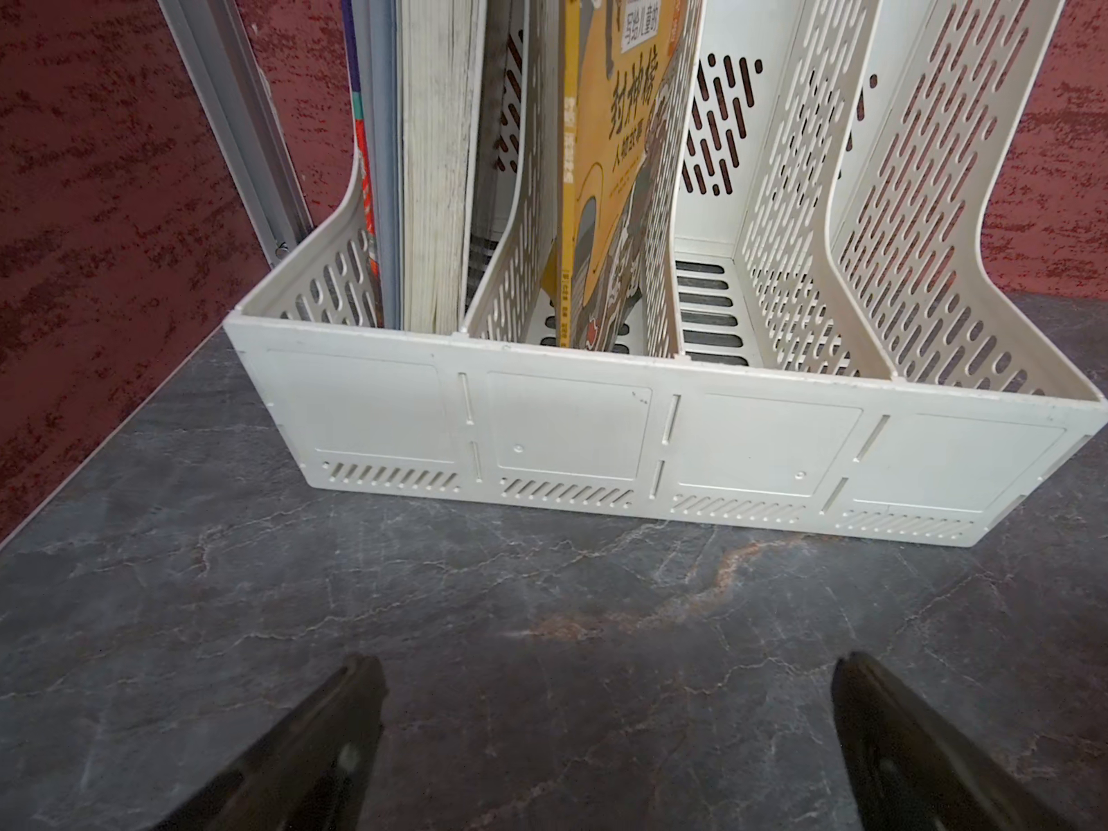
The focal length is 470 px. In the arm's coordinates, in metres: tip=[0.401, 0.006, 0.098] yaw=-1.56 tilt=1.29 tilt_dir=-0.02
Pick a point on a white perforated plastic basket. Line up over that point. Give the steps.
White perforated plastic basket: at (837, 390)
Where the gripper would land: (584, 779)
Gap right in the image ≈ 0.084 m
Gap up in the image ≈ 0.092 m
Image right, in the arm's axes = (cos(yaw), sin(yaw)) = (cos(-1.56), sin(-1.56)) = (0.011, -1.000)
Image up, in the arm's axes = (-sin(yaw), cos(yaw)) = (1.000, 0.011)
Move = gap right × image right + gap up × image up = 0.084 × (0.011, -1.000) + 0.092 × (1.000, 0.011) = (0.093, -0.083) m
Target = tip + move = (0.401, 0.006) + (0.093, -0.083) = (0.494, -0.077) m
Distance to move = √(0.093² + (-0.083)²) = 0.125 m
Lined up to begin with (within 0.02 m)? 0.125 ≥ 0.02, so no
